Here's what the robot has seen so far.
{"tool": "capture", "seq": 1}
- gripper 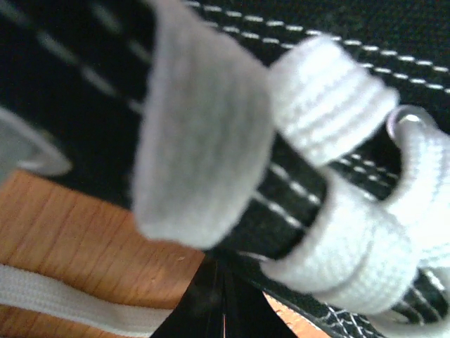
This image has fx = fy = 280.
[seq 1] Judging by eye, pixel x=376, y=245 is 6.3 centimetres from the camera.
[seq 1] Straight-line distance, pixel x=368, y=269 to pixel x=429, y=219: 1.9 centimetres.
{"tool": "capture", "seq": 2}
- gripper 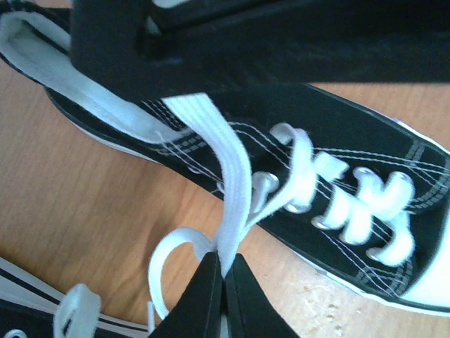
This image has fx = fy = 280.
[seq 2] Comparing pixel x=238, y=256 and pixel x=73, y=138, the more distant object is pixel x=73, y=138.
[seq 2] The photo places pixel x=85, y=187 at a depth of 15.5 centimetres.
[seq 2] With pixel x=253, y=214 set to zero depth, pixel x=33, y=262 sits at 5.4 centimetres.
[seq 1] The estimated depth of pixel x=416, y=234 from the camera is 6.5 centimetres.
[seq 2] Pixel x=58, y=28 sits 9.7 centimetres from the camera.
